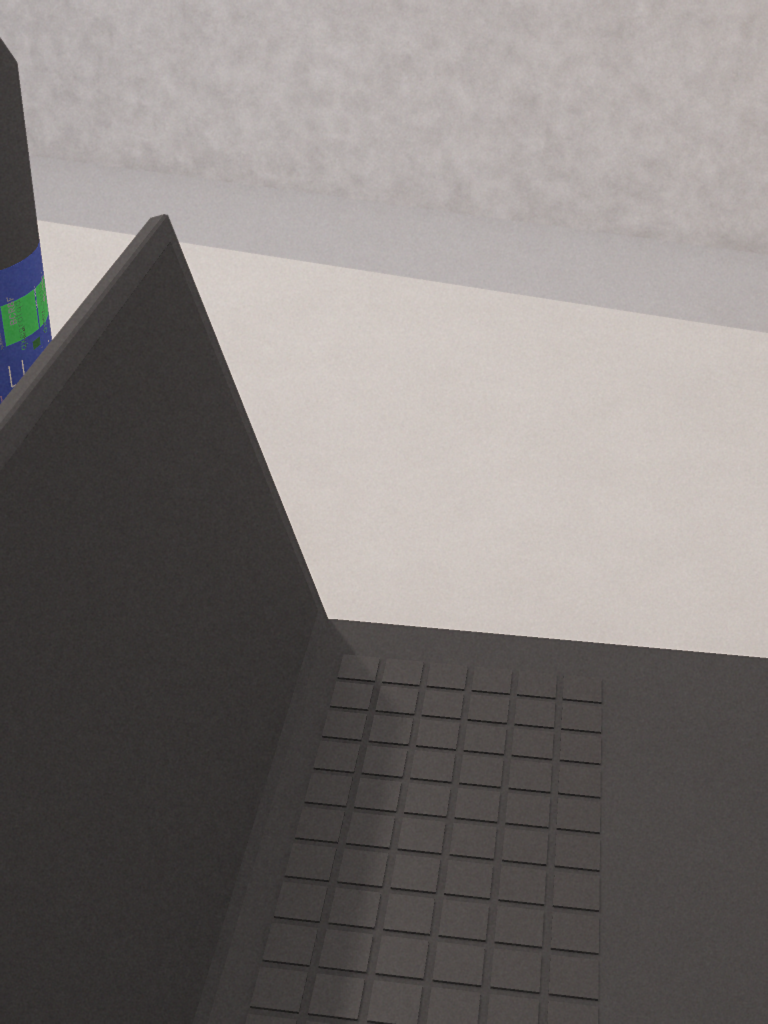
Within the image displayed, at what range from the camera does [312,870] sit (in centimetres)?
50.4

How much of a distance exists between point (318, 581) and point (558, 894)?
23.1 cm

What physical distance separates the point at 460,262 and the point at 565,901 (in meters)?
3.169

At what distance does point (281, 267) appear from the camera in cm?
102.1

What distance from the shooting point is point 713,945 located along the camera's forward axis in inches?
18.83

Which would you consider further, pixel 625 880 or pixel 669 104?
pixel 669 104

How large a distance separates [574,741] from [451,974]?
128 millimetres

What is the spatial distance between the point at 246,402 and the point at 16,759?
486 millimetres

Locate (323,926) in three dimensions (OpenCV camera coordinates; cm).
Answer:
(-2.1, 14.2, 48.4)

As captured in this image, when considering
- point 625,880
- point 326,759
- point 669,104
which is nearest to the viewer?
point 625,880

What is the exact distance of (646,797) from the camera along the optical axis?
53.9 cm

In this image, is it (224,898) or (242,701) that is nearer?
(224,898)

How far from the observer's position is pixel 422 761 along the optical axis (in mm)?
554

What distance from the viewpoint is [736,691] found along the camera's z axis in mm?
594

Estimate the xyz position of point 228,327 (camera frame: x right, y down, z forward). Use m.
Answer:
(-0.103, -0.122, 0.931)

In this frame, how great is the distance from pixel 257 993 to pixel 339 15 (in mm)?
3570

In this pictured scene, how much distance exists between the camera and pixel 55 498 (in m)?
0.419

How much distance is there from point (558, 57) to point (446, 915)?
132.58 inches

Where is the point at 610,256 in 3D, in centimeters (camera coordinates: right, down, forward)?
(57.9, -65.3, 361.1)

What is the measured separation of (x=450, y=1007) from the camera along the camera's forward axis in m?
0.454

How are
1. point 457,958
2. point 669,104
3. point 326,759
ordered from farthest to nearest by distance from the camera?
point 669,104
point 326,759
point 457,958

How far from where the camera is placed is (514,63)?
361.7 cm
